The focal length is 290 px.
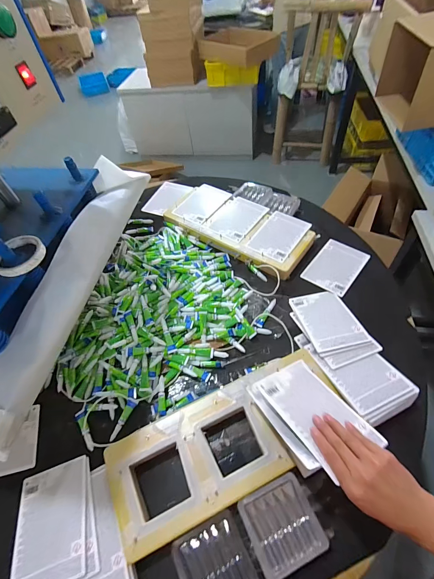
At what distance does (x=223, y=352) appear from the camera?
2.047 ft

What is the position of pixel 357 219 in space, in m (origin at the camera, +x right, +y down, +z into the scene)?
(0.728, -0.362, 1.497)

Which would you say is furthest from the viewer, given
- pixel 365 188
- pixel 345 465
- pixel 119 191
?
pixel 365 188

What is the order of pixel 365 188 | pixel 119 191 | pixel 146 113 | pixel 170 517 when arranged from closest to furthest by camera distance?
pixel 170 517 < pixel 119 191 < pixel 365 188 < pixel 146 113

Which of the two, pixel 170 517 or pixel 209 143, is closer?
pixel 170 517

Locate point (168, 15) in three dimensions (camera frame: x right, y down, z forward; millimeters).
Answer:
(-306, -1722, 1813)

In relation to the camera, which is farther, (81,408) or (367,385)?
(81,408)

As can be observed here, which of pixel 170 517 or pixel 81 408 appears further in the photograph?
pixel 81 408

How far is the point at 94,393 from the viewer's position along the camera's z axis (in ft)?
1.951

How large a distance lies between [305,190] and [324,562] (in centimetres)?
220.9

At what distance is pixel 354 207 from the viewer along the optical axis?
4.725ft

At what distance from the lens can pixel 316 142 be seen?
253.7 cm

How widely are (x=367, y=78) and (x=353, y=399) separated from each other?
5.905ft

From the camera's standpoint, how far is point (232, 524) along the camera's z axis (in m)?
0.459

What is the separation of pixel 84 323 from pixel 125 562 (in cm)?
44.9

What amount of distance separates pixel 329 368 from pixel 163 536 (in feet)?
1.297

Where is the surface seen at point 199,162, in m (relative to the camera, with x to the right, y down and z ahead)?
(-0.156, -1.126, 2.555)

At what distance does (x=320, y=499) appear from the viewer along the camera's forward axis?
47.3 cm

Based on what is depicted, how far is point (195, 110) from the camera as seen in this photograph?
2.248 metres

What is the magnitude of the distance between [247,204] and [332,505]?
73.8cm

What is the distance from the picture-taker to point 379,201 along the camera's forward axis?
149.2 cm

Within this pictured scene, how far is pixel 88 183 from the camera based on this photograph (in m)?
0.680

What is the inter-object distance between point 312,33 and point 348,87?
401 millimetres
